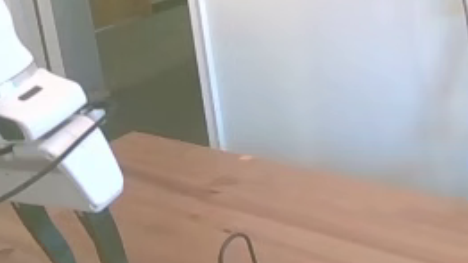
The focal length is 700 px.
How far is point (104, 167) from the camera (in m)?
0.59
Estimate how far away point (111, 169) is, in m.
0.60
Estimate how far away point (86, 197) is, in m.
0.59
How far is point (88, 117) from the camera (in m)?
0.60
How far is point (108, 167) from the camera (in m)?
0.59
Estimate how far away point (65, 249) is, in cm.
71.5
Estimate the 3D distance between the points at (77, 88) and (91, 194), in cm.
9.0
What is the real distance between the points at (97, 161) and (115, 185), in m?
0.03
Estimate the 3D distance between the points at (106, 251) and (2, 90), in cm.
17.6
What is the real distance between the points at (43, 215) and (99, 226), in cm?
9.7
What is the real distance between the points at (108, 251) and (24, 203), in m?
0.10
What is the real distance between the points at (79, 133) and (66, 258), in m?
0.20
